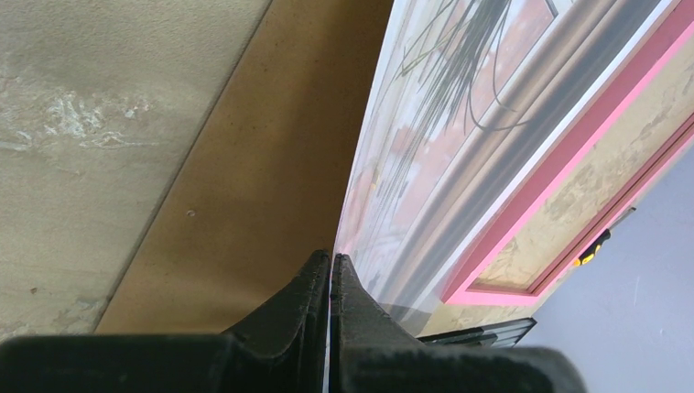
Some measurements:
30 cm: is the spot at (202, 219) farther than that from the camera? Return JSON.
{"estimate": false}
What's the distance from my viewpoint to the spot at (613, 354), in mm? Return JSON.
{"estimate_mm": 770}
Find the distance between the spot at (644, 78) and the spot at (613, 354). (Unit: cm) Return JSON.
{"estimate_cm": 65.0}
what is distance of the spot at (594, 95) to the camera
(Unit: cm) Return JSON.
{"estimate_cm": 35.1}
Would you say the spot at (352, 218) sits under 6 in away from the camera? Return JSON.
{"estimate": false}
